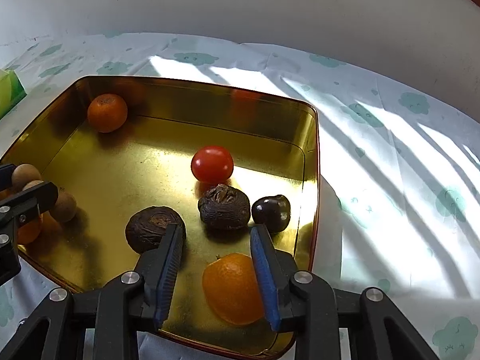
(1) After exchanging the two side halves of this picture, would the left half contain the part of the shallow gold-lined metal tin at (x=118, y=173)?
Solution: no
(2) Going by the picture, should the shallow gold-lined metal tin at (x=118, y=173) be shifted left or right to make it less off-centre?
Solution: right
